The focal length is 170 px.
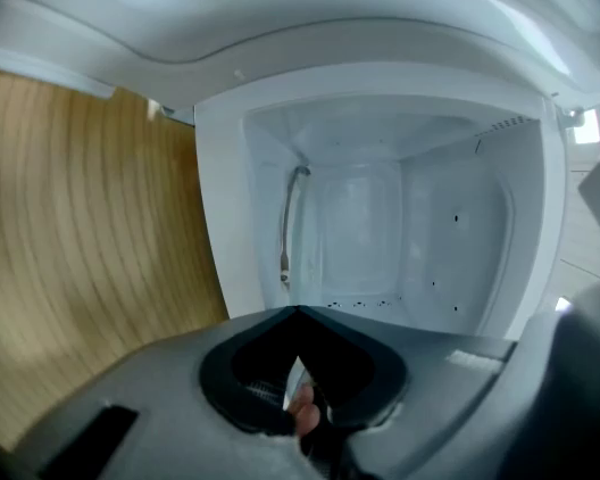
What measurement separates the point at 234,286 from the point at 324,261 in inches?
10.87

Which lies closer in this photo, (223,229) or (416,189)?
(223,229)

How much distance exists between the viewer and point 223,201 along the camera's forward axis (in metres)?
0.08

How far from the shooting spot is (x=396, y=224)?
12.10 inches

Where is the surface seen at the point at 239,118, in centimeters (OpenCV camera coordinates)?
(-2.8, -5.6, 6.5)

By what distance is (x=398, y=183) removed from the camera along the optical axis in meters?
0.28

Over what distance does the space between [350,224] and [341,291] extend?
0.15 metres

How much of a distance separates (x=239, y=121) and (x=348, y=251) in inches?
12.38

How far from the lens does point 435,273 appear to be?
223 millimetres

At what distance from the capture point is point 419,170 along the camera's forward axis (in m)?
0.23

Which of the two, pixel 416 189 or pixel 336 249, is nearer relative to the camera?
pixel 416 189

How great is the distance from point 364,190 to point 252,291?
11.05 inches

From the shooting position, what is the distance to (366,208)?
1.020 ft

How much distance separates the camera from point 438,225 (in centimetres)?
21.0

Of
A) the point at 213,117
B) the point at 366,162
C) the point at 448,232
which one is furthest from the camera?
the point at 366,162

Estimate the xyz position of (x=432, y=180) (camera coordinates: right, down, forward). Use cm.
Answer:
(18.9, -8.1, 20.2)

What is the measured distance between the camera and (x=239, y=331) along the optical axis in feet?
0.24

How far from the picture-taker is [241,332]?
74 millimetres

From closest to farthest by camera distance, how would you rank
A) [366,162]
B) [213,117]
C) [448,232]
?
[213,117]
[448,232]
[366,162]

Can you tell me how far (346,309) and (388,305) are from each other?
0.09 m

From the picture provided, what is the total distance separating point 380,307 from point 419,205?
0.21 metres

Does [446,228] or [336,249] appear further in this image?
[336,249]

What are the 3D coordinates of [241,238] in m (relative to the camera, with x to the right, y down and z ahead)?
(-0.029, -0.001, 0.083)
